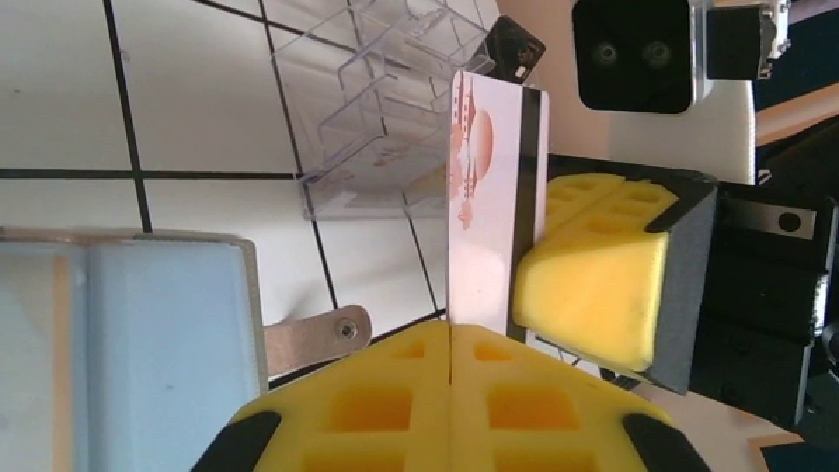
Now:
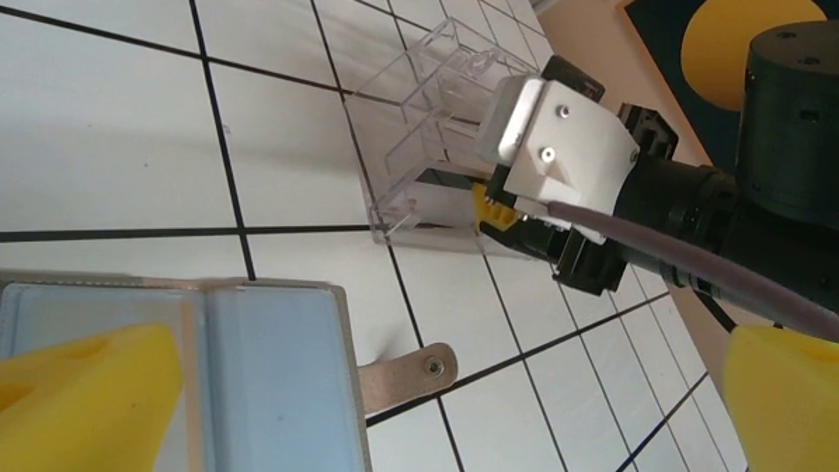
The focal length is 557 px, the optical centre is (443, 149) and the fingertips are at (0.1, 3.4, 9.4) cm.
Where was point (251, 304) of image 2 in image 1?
[142, 259]
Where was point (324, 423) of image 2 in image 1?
[219, 389]
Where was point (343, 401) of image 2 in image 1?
[243, 363]
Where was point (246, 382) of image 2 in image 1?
[130, 347]
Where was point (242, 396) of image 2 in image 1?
[124, 363]
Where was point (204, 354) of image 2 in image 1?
[80, 317]
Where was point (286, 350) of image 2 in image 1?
[182, 311]
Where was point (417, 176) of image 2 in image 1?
[353, 152]
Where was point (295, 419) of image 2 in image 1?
[187, 385]
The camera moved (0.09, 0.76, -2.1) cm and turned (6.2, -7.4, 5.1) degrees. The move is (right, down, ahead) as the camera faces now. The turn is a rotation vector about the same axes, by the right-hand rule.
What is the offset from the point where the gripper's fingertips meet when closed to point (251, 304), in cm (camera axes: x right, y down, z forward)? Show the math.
Match in image 1: (142, 259)
Lens distortion: small
Without the rotation = (142, 259) rotated by (-6.2, 7.4, -5.1) degrees = (235, 338)
Shift in y = 338 - 304 = 34 px
Pixels from centre = 338 - 149 = 189 px
Depth = (focal length · move down - pixels from centre · move ahead) / shift = (557 · 0.76 - 189 · (-2.1)) / 34 = (423.32 - (-396.9)) / 34 = 820.22 / 34 = 24.1 cm
Right of the camera = (x - centre x) · depth / focal length = (251 - 443) · 24.1 / 557 = -8.3 cm
Down from the camera = (y - centre y) · depth / focal length = (304 - 149) · 24.1 / 557 = 6.7 cm
Offset = (right, down, depth) - fingertips = (-8.3, 6.7, 24.1) - (0.1, 3.4, 9.4) = (-8.4, 3.3, 14.7) cm
Is that point where the fingertips would close? no
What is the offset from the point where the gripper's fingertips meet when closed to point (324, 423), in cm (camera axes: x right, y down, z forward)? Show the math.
Match in image 1: (219, 389)
Lens distortion: small
Without the rotation = (219, 389) rotated by (-6.2, 7.4, -5.1) degrees = (314, 469)
Shift in y = 469 - 423 = 46 px
Pixels from centre = 469 - 149 = 320 px
Depth = (focal length · move down - pixels from centre · move ahead) / shift = (557 · 0.76 - 320 · (-2.1)) / 46 = (423.32 - (-672)) / 46 = 1095.32 / 46 = 23.8 cm
Right of the camera = (x - centre x) · depth / focal length = (324 - 443) · 23.8 / 557 = -5.1 cm
Down from the camera = (y - centre y) · depth / focal length = (423 - 149) · 23.8 / 557 = 11.7 cm
Offset = (right, down, depth) - fingertips = (-5.1, 11.7, 23.8) - (0.1, 3.4, 9.4) = (-5.2, 8.3, 14.4) cm
Is that point where the fingertips would close? no
